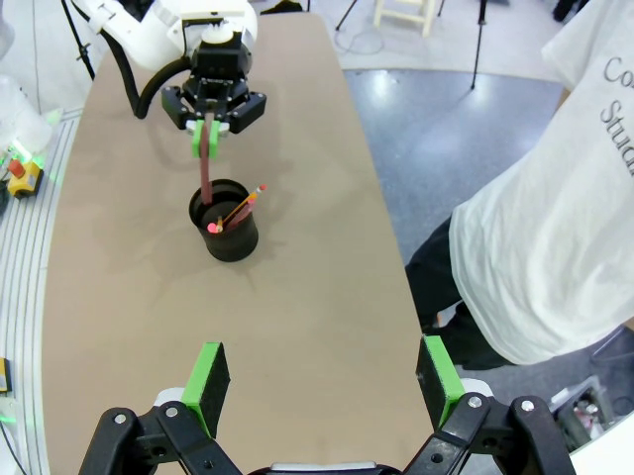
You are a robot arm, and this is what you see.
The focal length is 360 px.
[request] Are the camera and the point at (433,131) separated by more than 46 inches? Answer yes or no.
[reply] yes
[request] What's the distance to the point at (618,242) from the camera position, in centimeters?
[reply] 31.2 centimeters
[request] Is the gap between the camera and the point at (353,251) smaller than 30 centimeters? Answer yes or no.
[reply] no
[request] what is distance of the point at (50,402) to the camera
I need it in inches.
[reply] 16.2 inches
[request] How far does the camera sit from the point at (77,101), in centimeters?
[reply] 113.9 centimeters
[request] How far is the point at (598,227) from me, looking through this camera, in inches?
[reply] 13.2 inches
